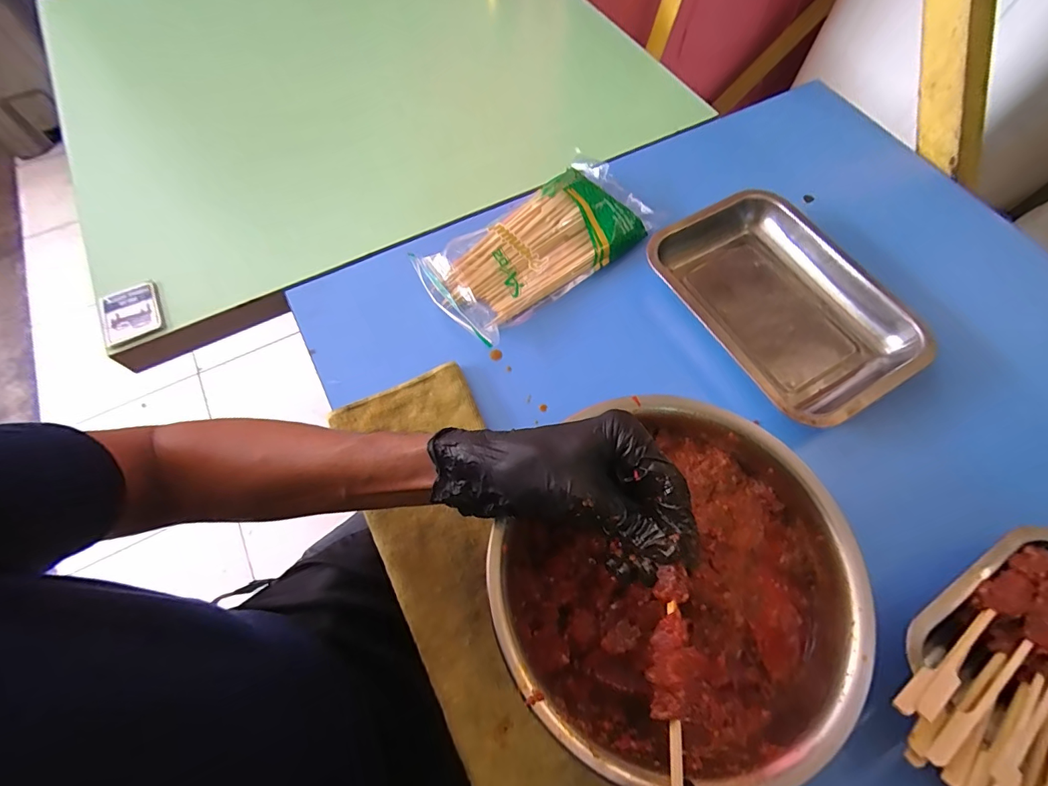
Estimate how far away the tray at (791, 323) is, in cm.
47.0
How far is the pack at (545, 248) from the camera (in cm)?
50.5
